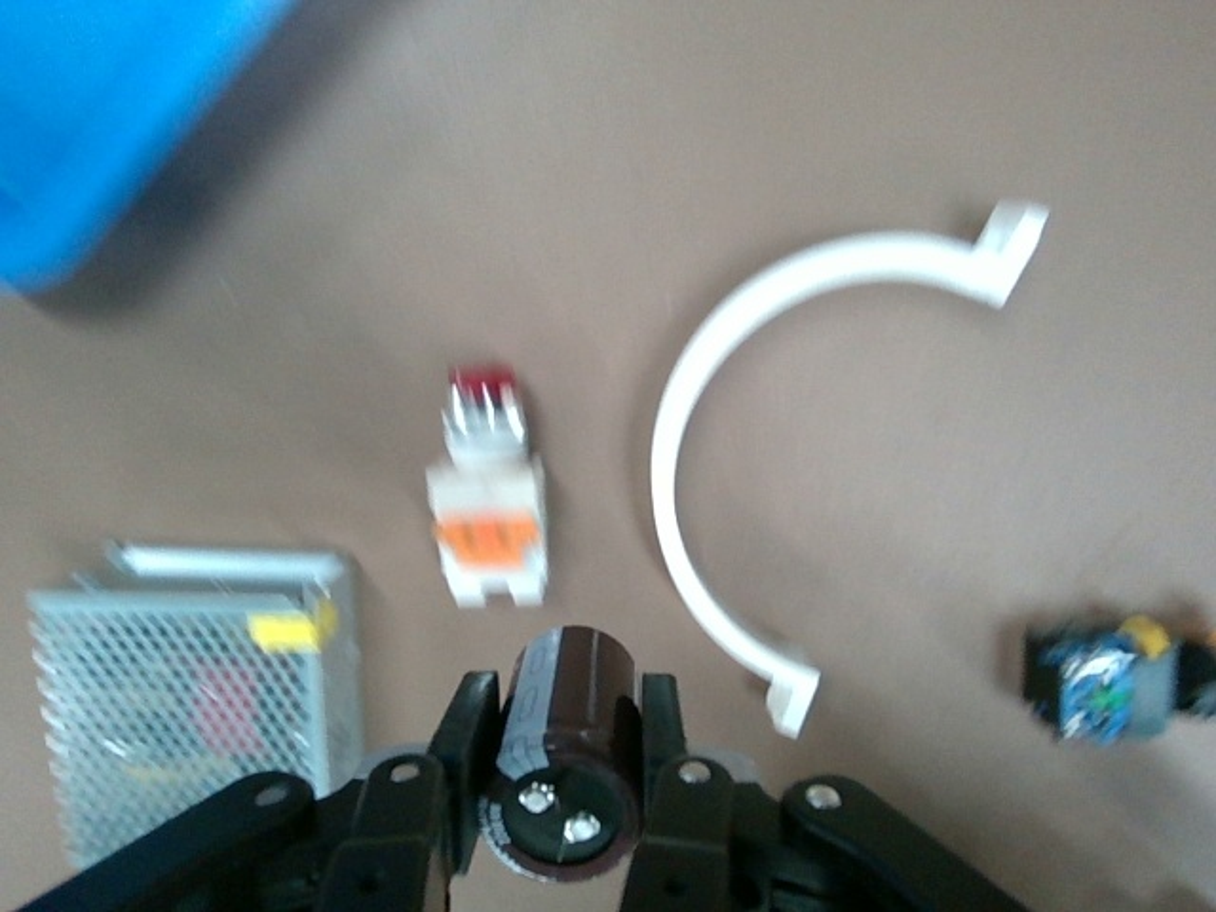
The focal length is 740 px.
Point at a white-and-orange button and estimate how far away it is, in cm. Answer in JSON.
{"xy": [489, 523], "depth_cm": 25.1}
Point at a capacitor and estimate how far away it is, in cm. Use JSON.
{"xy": [565, 751], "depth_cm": 12.5}
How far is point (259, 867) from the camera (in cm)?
10.2
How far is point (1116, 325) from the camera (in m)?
0.262
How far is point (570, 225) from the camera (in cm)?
26.0
